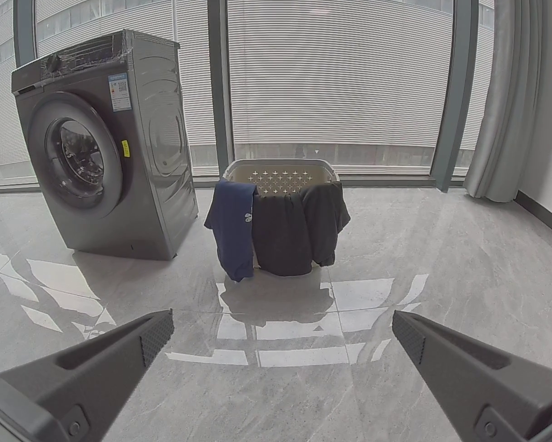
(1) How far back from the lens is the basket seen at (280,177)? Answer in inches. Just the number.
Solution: 37.1
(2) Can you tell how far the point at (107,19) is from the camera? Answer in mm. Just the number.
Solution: 924
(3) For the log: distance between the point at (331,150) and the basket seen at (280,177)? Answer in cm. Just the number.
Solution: 68.4
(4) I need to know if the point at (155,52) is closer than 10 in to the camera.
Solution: no
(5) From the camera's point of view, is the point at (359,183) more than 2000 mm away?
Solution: no
